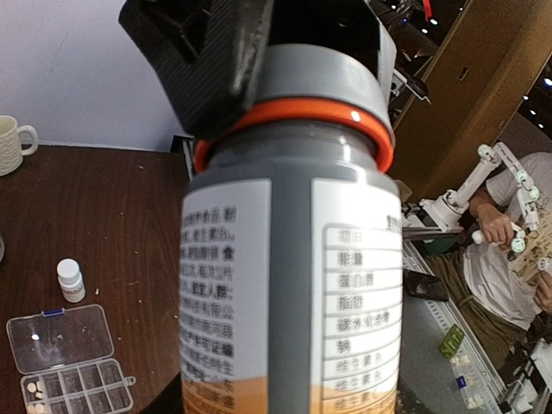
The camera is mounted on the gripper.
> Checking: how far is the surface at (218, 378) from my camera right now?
~5 cm
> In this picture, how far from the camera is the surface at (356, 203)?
~5 cm
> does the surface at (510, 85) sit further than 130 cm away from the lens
yes
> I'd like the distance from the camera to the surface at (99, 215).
~43 cm
